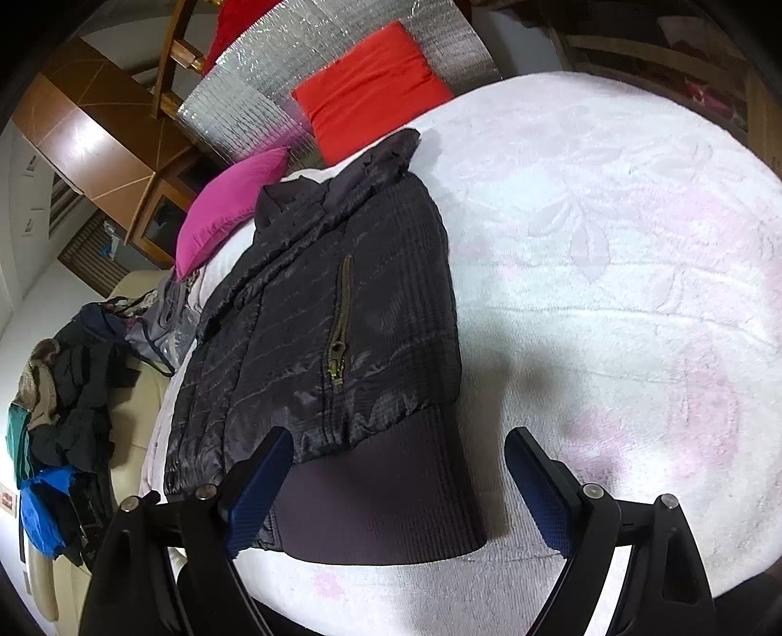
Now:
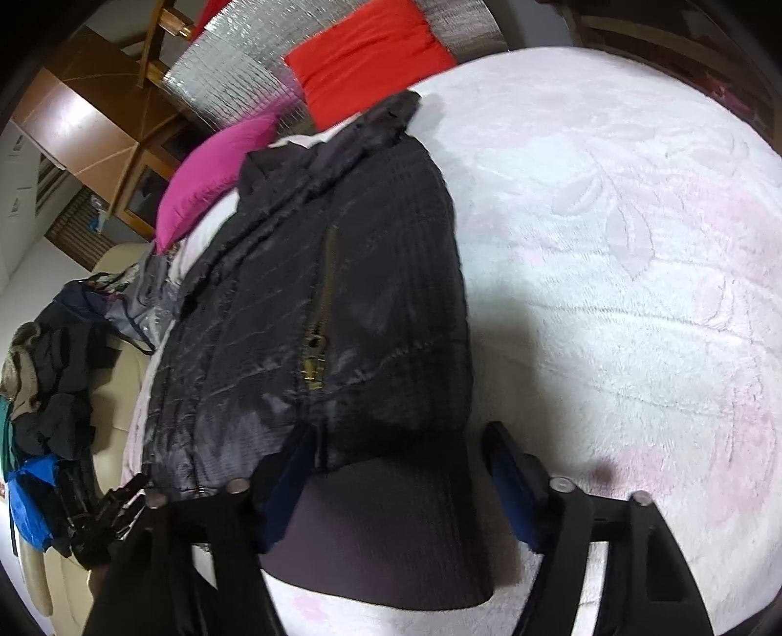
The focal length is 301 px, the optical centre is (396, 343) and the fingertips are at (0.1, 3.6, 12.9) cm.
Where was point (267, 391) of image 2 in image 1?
[297, 389]
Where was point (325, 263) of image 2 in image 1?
[342, 286]
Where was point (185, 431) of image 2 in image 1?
[215, 435]
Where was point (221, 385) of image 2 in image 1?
[252, 390]
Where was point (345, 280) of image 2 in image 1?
[360, 298]
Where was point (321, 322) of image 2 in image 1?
[342, 332]
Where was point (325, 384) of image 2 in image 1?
[345, 379]
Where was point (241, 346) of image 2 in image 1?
[270, 357]
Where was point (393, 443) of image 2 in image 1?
[399, 416]
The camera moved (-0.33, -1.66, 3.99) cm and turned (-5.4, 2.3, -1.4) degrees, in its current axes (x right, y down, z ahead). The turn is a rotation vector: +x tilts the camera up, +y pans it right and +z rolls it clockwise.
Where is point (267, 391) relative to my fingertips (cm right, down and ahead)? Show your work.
In image 1: (297, 389)
Lens distortion: small
With the camera's turn undone = (297, 389) rotated by (5.4, -2.3, 1.4) degrees = (284, 358)
Parallax in y = 358 - 391 = -33 px
Pixels from centre = 358 - 343 = 15 px
Depth = (focal length × move down - pixels from centre × move ahead) / parallax = (301 × (-1.66) - 15 × 3.99) / (-33) = (-499.66 - 59.85) / (-33) = -559.51 / (-33) = 17.0 cm
Right of the camera ≈ -7.9 cm
Down from the camera ≈ 2.9 cm
Offset = (right, down, depth) - fingertips = (-7.9, 2.9, 17.0) - (0.1, 3.6, 12.9) = (-8.0, -0.7, 4.1) cm
Between the fingers? no
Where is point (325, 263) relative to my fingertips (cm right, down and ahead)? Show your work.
In image 1: (342, 286)
Lens distortion: small
With the camera's turn undone = (342, 286) rotated by (5.4, -2.3, 1.4) degrees = (330, 254)
Parallax in y = 254 - 263 = -9 px, too small to triangulate
Depth by eye ≈ 20.5 cm
Right of the camera ≈ -5.1 cm
Down from the camera ≈ -5.7 cm
Offset = (right, down, depth) - fingertips = (-5.1, -5.7, 20.5) - (0.1, 3.6, 12.9) = (-5.2, -9.3, 7.6) cm
Between the fingers? no
